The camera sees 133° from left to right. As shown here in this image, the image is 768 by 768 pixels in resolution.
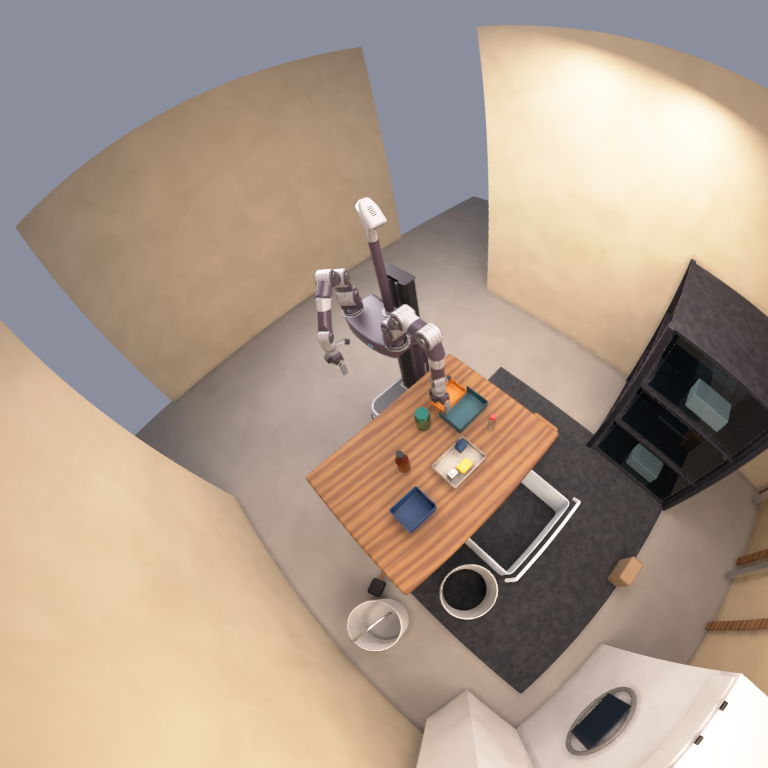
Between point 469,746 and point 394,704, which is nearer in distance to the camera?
point 469,746

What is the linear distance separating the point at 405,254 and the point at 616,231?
2.665m

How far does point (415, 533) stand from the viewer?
1400mm

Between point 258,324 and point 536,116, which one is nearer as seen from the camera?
point 536,116

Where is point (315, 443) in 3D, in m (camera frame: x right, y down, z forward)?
(-0.569, 0.495, 2.677)

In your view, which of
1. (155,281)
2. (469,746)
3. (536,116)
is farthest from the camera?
(155,281)

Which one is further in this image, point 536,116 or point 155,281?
point 155,281

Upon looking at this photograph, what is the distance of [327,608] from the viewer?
1.904 metres

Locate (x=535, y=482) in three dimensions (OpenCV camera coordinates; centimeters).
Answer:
(100.9, 65.6, 197.7)

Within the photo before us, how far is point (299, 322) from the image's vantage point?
3.577 metres

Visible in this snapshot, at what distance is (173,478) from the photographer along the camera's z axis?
66.84 inches

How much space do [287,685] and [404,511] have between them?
1023mm

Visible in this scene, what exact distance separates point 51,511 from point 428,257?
411.1 centimetres

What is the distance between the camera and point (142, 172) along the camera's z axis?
1.793 metres

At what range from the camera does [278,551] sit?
2.195 m

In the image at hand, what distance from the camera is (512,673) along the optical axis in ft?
4.645

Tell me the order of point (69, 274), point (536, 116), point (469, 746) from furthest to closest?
point (69, 274) → point (536, 116) → point (469, 746)

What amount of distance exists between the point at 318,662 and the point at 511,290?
3.431 metres

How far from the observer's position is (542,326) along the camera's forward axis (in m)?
2.933

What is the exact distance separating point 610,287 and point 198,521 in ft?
10.767

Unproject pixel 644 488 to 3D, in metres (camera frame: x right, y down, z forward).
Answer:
(1.970, 0.790, 1.867)

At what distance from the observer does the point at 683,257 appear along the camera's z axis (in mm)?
1404

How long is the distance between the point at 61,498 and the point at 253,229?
113.73 inches
